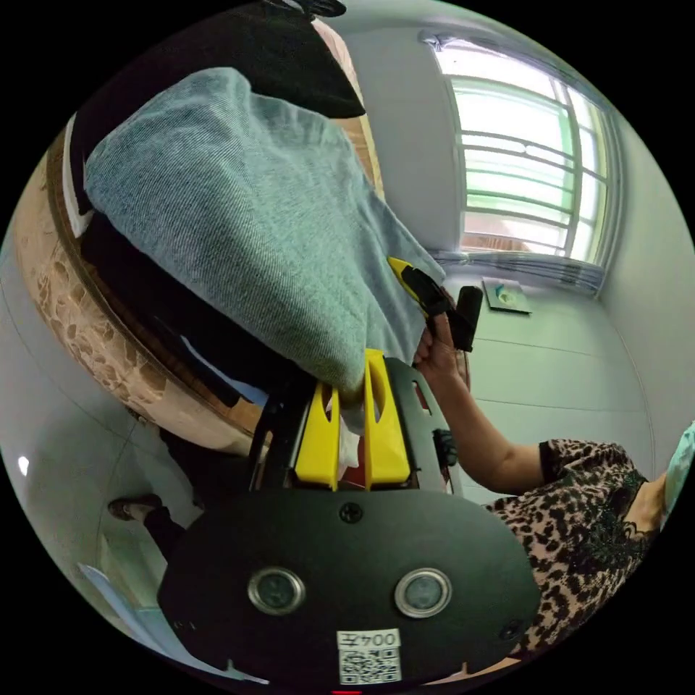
Operator: Camera distance of the spot at pixel column 382, row 502?
Options: 2 inches | 1 inch
Robot: 2 inches
Operator: In three-dimensional space, how far apart are the spot at pixel column 297, row 510 and the spot at pixel column 390, row 513? No need to be exact.
Robot: 1 inch.
Operator: The spot at pixel column 287, row 512 is how far from the camera? No need to be exact.
Robot: 2 inches.
Operator: Estimate, in the real 3D scene, the distance from the spot at pixel column 382, row 502 to the spot at pixel column 287, row 512. No need to be exact.
Robot: 1 inch.
